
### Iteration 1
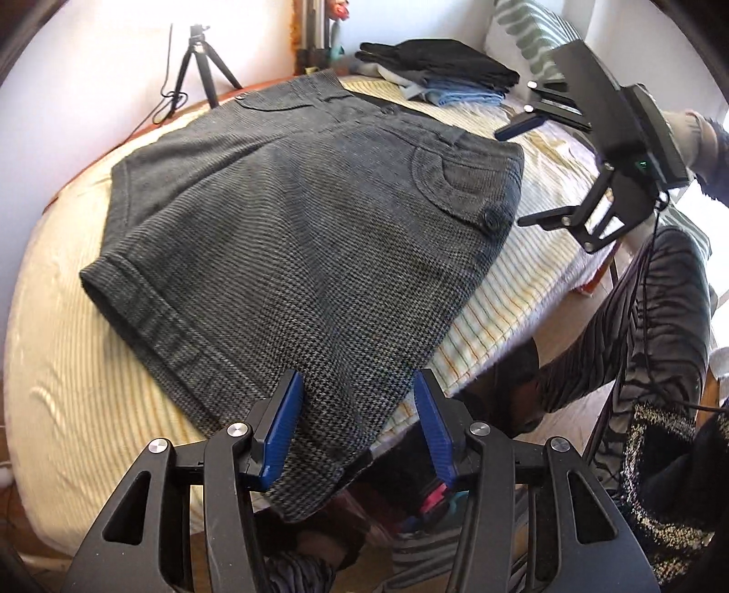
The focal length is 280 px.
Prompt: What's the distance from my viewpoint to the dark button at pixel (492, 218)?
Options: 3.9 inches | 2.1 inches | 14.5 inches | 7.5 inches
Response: 7.5 inches

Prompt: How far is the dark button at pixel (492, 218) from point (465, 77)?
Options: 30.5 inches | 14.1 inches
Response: 14.1 inches

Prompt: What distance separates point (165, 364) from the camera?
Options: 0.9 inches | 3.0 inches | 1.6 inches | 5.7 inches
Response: 5.7 inches


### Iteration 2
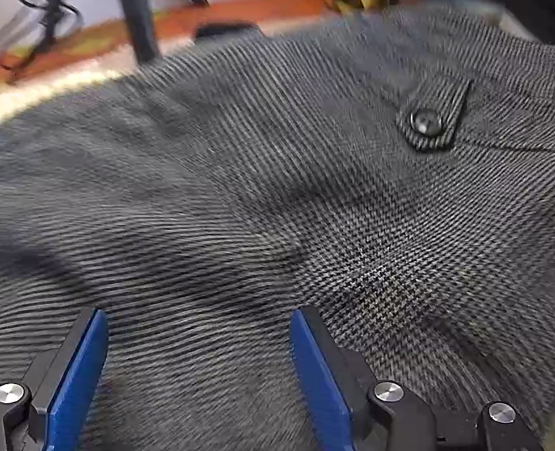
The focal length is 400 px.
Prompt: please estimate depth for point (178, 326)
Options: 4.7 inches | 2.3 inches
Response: 4.7 inches

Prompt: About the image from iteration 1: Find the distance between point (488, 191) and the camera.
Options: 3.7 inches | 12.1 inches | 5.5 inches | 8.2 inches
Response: 8.2 inches

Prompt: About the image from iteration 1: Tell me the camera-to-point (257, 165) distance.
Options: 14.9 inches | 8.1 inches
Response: 8.1 inches

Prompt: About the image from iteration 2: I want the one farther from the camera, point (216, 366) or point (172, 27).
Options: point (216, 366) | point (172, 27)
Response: point (172, 27)

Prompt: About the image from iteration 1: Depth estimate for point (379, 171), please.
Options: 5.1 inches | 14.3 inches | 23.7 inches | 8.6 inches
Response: 8.6 inches

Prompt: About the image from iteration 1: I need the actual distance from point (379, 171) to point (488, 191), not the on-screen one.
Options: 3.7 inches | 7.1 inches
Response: 3.7 inches

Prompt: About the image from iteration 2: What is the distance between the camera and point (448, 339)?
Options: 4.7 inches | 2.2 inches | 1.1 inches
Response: 4.7 inches

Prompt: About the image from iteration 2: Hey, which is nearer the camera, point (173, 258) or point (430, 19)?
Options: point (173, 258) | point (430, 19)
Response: point (173, 258)

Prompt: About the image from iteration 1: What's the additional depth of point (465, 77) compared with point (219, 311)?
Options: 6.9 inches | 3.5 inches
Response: 6.9 inches

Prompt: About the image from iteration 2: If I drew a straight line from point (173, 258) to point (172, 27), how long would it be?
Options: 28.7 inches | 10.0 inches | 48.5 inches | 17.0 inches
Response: 10.0 inches

